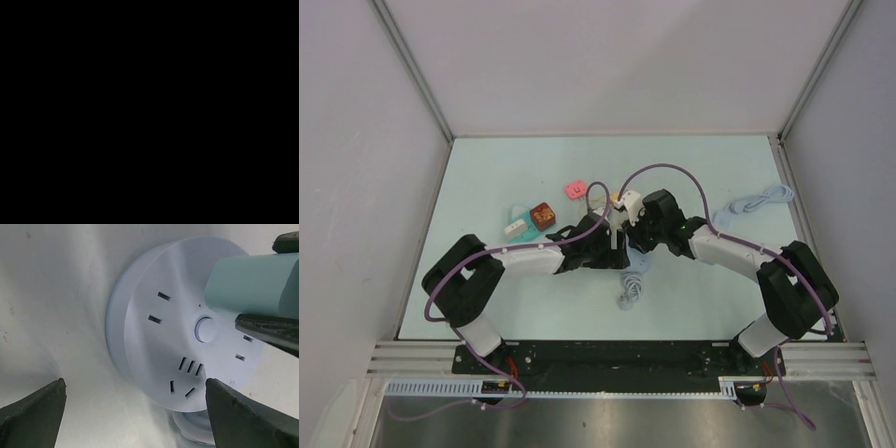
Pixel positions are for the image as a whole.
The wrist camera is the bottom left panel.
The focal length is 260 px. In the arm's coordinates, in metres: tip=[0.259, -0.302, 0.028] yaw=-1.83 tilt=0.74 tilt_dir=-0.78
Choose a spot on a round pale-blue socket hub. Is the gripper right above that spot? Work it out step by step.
Round pale-blue socket hub: at (181, 339)
Where the gripper would land: (133, 385)
Gap right in the picture ~ 0.026 m
Gap up in the picture ~ 0.026 m
Picture right, in the arm's axes = (cos(yaw), sin(yaw)) = (cos(-1.83), sin(-1.83)) = (-0.256, -0.967)
Picture up, in the arm's axes = (-sin(yaw), cos(yaw)) = (0.967, -0.256)
Move = gap right * picture right + gap up * picture up = 0.026 * (-0.256, -0.967) + 0.026 * (0.967, -0.256) = (0.018, -0.032) m
Goal = tip + move = (0.259, -0.302) + (0.018, -0.032) = (0.277, -0.334) m
Length of the move = sqrt(0.018**2 + (-0.032)**2) = 0.037 m
Lined up (within 0.02 m)? 0.037 >= 0.02, so no
